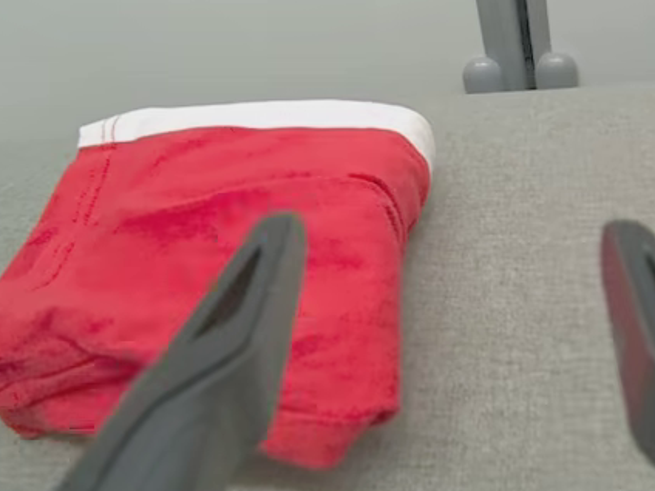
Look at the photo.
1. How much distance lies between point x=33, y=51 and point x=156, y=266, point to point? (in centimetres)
approx. 69 cm
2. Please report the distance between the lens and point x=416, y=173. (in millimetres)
approx. 300 mm
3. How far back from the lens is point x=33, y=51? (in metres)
approx. 0.87 m
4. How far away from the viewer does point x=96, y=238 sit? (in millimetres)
approx. 292 mm
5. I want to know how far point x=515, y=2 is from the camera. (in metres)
approx. 0.66 m
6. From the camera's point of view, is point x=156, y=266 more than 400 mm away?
nope
